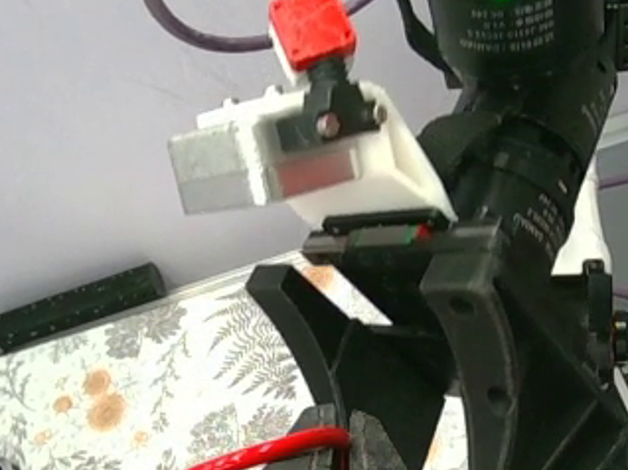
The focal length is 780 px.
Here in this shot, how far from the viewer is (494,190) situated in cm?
26.1

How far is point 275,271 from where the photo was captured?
0.265 metres

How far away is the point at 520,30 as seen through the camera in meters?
0.245

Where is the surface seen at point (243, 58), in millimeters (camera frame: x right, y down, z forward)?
(-58, -146, 676)

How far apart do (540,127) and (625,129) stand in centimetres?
54.2

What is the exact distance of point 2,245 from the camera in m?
0.783

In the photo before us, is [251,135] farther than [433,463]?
No

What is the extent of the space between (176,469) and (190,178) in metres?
0.496

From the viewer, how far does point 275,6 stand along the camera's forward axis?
0.670ft

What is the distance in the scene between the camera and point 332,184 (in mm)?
216

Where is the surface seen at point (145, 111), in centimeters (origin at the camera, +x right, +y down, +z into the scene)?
(-14.6, -10.5, 69.9)

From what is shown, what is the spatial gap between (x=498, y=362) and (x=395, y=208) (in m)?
0.056

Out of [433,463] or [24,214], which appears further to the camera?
[24,214]

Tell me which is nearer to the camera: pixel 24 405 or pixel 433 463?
pixel 433 463

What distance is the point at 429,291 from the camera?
0.213 m

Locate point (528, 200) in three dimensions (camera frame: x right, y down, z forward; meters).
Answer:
(0.072, -0.011, 0.261)

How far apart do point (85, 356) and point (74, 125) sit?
0.769 feet

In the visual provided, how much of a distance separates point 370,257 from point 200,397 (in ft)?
1.631

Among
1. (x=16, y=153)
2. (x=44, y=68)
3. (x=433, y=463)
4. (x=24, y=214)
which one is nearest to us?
(x=433, y=463)

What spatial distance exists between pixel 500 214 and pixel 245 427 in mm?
465

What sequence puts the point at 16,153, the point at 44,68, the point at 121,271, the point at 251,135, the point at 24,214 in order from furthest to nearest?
the point at 121,271
the point at 24,214
the point at 16,153
the point at 44,68
the point at 251,135

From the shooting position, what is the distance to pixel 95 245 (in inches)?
31.62

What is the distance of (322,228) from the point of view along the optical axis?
0.848ft
